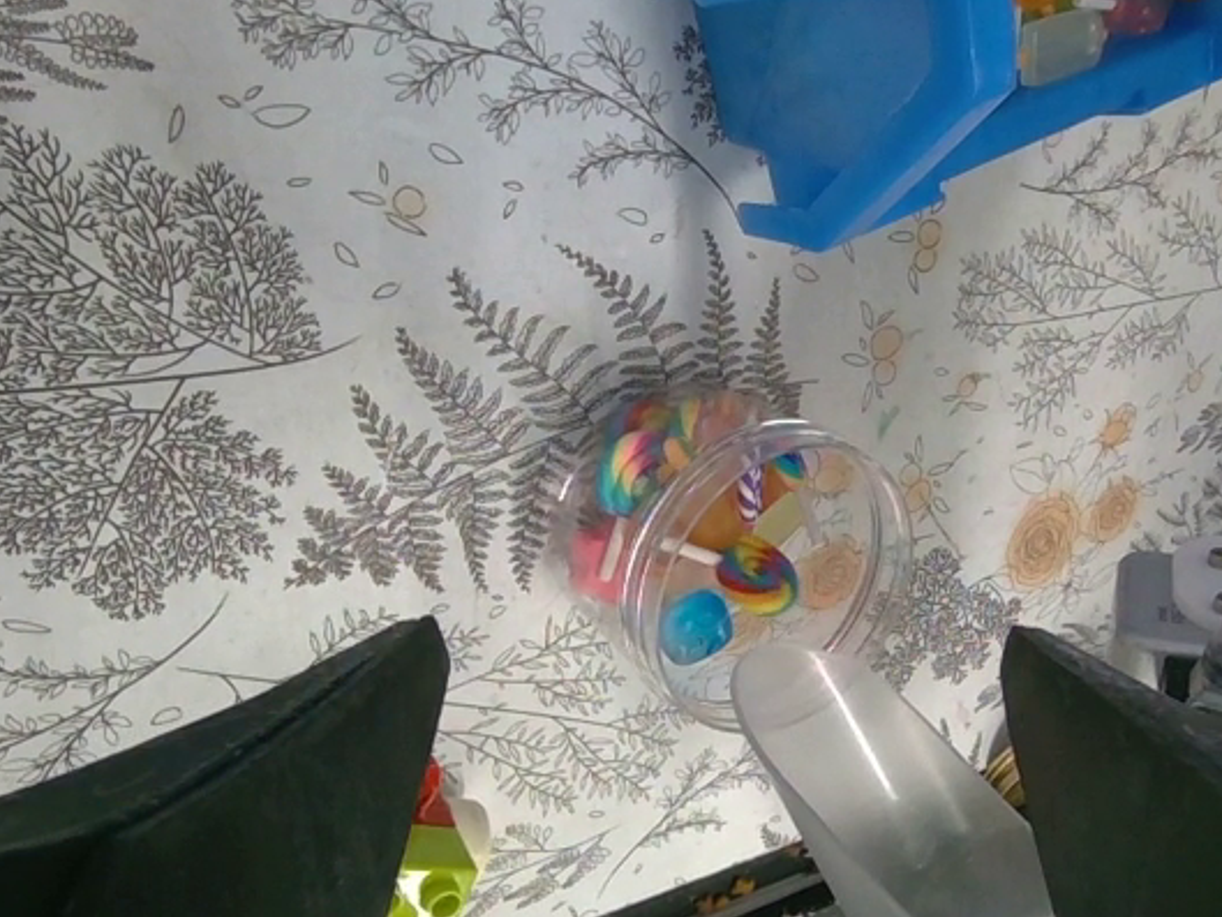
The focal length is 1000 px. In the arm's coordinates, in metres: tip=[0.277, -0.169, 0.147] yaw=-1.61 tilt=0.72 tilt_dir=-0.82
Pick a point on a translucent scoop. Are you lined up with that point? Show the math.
Translucent scoop: pixel (918, 844)
Going straight down, the gripper lands at: (444, 422)
Gap right in the picture ≈ 0.074 m
Gap up in the picture ≈ -0.090 m
Picture right, in the arm's axes = (cos(yaw), sin(yaw)) = (cos(-1.61), sin(-1.61)) = (-0.039, -0.999)
Picture up, in the arm's axes = (-sin(yaw), cos(yaw)) = (0.999, -0.039)
Move = gap right × picture right + gap up × picture up = 0.074 × (-0.039, -0.999) + (-0.090) × (0.999, -0.039) = (-0.093, -0.070) m
New position = tip + move = (0.277, -0.169) + (-0.093, -0.070) = (0.184, -0.239) m
Length of the move = √((-0.093)² + (-0.070)²) = 0.116 m
Lined up (within 0.02 m)? 0.116 ≥ 0.02, so no
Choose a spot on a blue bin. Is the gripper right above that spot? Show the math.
Blue bin: pixel (858, 47)
Going straight down, the gripper lands at: (444, 422)
Gap right in the picture ≈ 0.067 m
Gap up in the picture ≈ 0.087 m
Picture right, in the arm's axes = (cos(yaw), sin(yaw)) = (cos(-1.61), sin(-1.61)) = (-0.039, -0.999)
Picture up, in the arm's axes = (-sin(yaw), cos(yaw)) = (0.999, -0.039)
Move = gap right × picture right + gap up × picture up = 0.067 × (-0.039, -0.999) + 0.087 × (0.999, -0.039) = (0.084, -0.070) m
New position = tip + move = (0.277, -0.169) + (0.084, -0.070) = (0.361, -0.239) m
Length of the move = √(0.084² + (-0.070)²) = 0.109 m
Lined up (within 0.02 m)? 0.109 ≥ 0.02, so no
